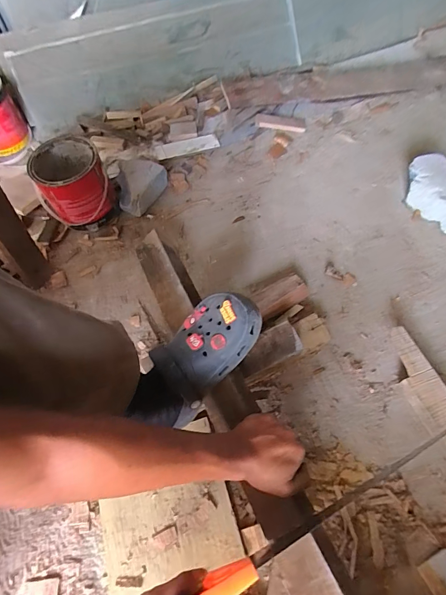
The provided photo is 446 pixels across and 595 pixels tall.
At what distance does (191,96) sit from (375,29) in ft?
2.354

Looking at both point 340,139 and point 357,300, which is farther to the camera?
point 340,139

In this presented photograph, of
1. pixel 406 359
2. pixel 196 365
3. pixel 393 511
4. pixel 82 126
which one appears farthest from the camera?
pixel 82 126

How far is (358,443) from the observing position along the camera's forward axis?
1.951 feet

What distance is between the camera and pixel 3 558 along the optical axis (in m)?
0.530

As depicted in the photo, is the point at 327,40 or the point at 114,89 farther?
the point at 327,40

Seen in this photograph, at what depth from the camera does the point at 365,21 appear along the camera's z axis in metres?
1.182

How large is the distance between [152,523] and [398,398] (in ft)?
1.556

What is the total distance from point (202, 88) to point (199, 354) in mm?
936

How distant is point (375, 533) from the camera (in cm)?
52.4

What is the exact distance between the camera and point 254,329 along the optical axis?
477 mm

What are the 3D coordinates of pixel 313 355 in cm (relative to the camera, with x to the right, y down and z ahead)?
(17.9, 11.4, 67.3)

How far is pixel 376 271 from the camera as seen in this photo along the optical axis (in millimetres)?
779

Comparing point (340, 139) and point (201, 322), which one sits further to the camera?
point (340, 139)

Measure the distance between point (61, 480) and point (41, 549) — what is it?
0.387 meters

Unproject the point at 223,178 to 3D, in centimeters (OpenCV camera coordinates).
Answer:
(0.1, -32.5, 92.8)

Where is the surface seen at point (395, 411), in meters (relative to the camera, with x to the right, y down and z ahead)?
(0.314, 0.207, 0.618)

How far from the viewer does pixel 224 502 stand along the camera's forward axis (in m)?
0.538

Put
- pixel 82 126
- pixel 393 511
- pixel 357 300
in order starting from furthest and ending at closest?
pixel 82 126 > pixel 357 300 > pixel 393 511

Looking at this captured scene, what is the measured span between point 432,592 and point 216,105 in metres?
1.212

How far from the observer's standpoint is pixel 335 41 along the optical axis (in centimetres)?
118.9

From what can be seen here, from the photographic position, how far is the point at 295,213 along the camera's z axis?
0.864 meters

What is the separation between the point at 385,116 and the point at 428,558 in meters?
1.100
